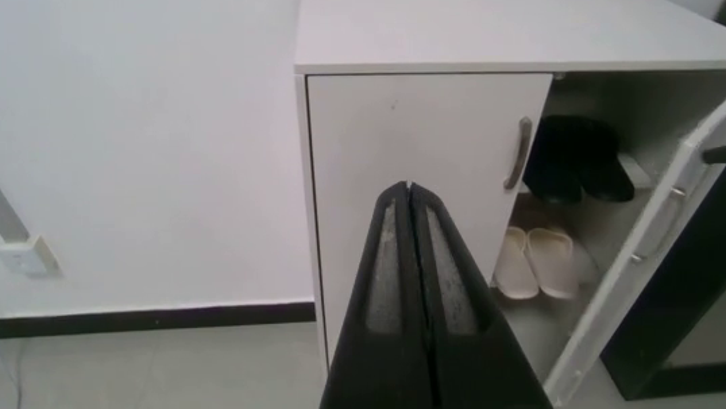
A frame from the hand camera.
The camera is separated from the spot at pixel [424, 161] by 465 millimeters.
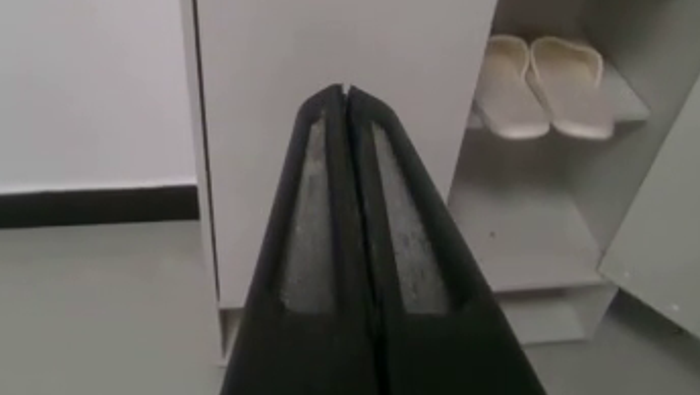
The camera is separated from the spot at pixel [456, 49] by 551 millimeters.
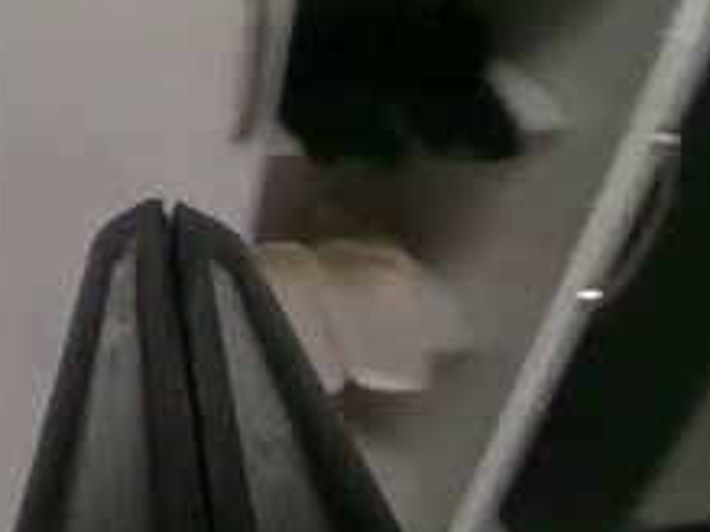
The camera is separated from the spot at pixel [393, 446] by 1012 millimeters.
